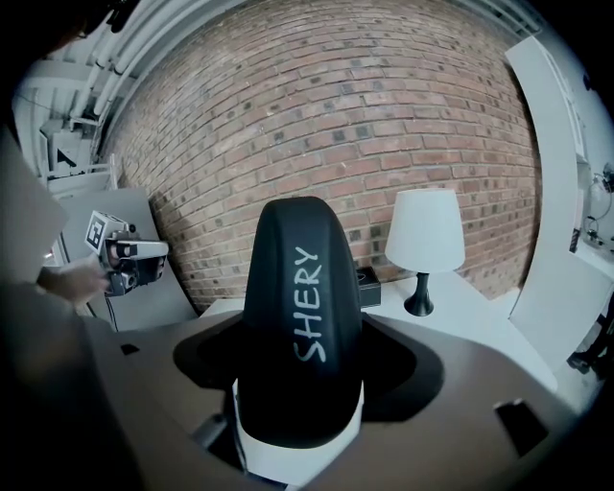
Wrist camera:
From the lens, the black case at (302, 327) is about 73 millimetres away.
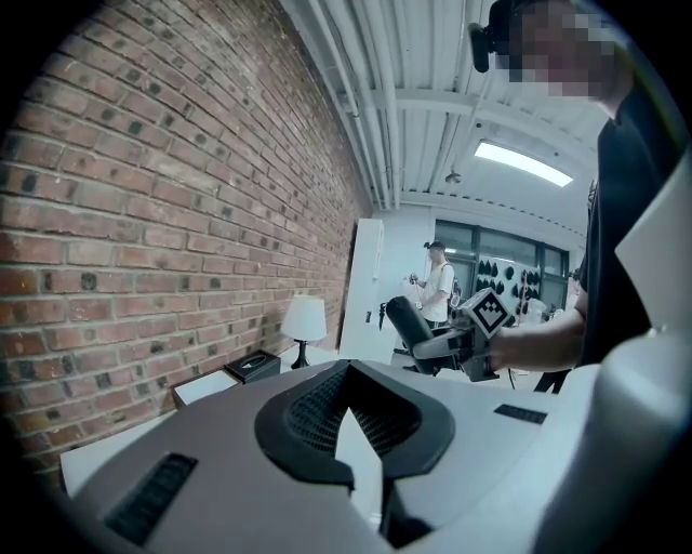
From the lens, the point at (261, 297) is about 679 millimetres away.
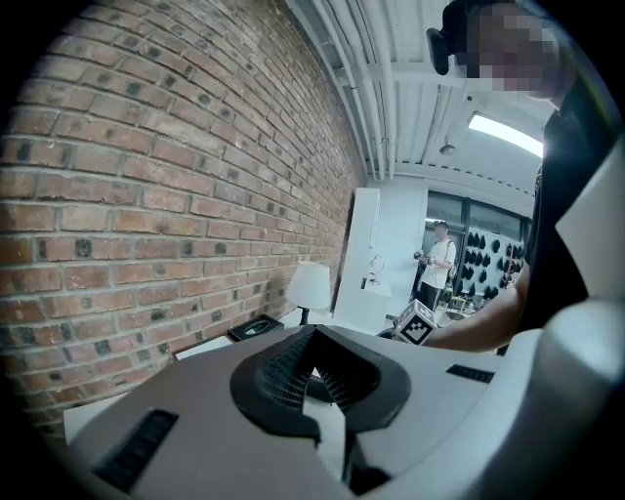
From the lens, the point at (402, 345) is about 74 millimetres away.
